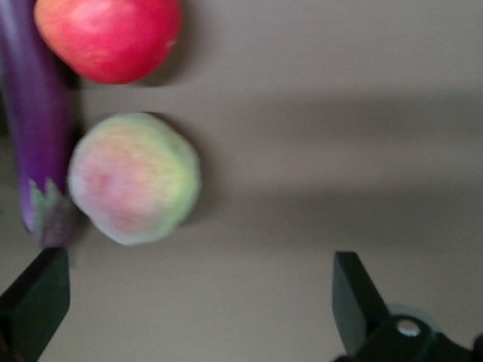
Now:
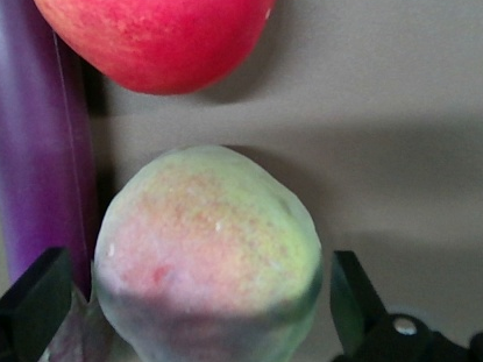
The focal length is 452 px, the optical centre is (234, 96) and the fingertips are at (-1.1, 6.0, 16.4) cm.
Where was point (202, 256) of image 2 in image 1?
[126, 170]
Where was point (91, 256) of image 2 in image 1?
[67, 171]
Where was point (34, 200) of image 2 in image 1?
[34, 139]
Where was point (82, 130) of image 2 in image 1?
[63, 99]
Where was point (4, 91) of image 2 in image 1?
[18, 76]
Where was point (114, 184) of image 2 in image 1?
[82, 130]
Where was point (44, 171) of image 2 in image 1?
[41, 123]
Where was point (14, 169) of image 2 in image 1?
[23, 121]
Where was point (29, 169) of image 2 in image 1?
[32, 121]
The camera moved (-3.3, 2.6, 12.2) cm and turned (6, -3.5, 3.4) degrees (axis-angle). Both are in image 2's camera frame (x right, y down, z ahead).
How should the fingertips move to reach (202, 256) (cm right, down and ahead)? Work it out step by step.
In image 1: (126, 170)
Lens distortion: too large to triangulate
Estimated depth ≈ 12.4 cm
Right of the camera = (x - centre x) * depth / focal length = (202 - 234) * 12.4 / 452 = -0.9 cm
Down from the camera = (y - centre y) * depth / focal length = (256 - 96) * 12.4 / 452 = 4.4 cm
Offset = (right, down, depth) - fingertips = (-0.9, 4.4, 12.4) - (-1.1, 6.0, 16.4) = (0.2, -1.6, -4.0) cm
If I closed now, would that point be between the fingertips? no
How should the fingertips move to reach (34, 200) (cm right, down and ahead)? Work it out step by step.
In image 1: (34, 139)
Lens distortion: small
Corrected for the turn = (34, 139) rotated by (-6, 3.5, -3.4) degrees = (67, 197)
Parallax in x = 67 - 34 = 33 px
Pixels from centre = 67 - 234 = -167 px
Depth = (focal length * move right - pixels from centre * move ahead) / parallax = (452 * (-3.3) - (-167) * 12.2) / 33 = (-1491.6 - (-2037.4)) / 33 = 545.8 / 33 = 16.5 cm
Right of the camera = (x - centre x) * depth / focal length = (34 - 234) * 16.5 / 452 = -7.3 cm
Down from the camera = (y - centre y) * depth / focal length = (200 - 96) * 16.5 / 452 = 3.8 cm
Offset = (right, down, depth) - fingertips = (-7.3, 3.8, 16.5) - (-1.1, 6.0, 16.4) = (-6.2, -2.2, 0.1) cm
If I closed now, would that point be between the fingertips? no
